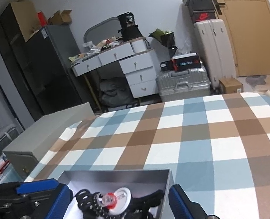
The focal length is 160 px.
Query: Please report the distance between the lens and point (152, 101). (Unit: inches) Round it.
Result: 71 in
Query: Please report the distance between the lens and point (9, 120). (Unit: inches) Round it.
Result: 101 in
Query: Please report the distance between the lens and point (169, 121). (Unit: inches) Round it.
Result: 16 in
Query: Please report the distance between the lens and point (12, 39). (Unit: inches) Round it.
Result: 74 in
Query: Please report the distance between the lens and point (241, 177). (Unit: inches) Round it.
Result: 7 in
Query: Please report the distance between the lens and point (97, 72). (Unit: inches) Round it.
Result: 88 in
